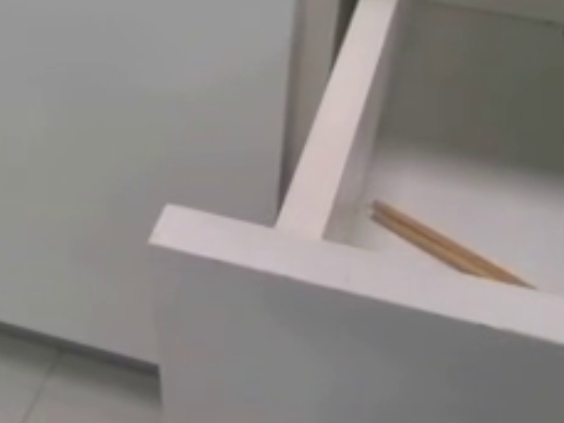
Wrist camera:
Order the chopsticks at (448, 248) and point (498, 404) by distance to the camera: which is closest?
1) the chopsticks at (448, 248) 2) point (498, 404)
2) point (498, 404)
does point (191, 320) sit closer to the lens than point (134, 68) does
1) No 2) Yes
2) Yes
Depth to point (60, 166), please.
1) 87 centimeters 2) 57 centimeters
2) 57 centimeters
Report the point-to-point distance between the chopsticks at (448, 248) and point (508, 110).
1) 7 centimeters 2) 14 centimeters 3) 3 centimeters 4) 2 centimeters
2) 14 centimeters
